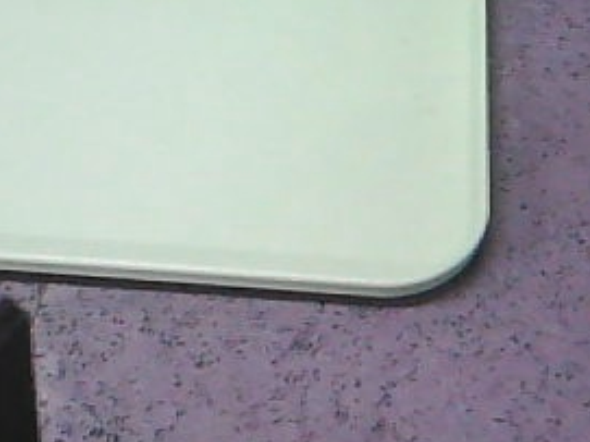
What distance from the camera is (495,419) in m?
0.313

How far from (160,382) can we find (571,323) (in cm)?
12.5

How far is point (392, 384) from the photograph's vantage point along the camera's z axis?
0.322 metres

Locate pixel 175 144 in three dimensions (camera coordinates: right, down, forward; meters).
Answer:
(-0.043, -0.027, 0.385)

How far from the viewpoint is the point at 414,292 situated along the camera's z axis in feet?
1.107

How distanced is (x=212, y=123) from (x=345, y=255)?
0.078 metres

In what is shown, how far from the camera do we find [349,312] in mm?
339

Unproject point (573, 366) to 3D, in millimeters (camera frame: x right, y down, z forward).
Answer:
(83, 43, 323)

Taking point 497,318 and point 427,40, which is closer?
point 497,318

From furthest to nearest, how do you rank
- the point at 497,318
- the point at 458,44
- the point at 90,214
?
the point at 458,44
the point at 90,214
the point at 497,318

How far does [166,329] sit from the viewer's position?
1.108ft

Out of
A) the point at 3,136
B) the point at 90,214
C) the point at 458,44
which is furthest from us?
the point at 458,44

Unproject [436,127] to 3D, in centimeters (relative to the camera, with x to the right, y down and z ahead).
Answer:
(5.1, -3.4, 38.7)

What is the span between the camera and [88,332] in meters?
0.338

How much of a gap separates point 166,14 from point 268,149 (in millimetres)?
89

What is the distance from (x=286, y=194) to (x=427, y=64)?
8.6cm

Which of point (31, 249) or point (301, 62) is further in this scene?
point (301, 62)

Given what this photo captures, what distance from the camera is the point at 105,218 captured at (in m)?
0.364

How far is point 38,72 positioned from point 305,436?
183mm

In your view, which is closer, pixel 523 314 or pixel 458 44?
pixel 523 314

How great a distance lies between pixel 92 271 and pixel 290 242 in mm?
63

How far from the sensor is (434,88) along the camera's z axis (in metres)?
0.401

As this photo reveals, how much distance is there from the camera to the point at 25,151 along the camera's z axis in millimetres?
385
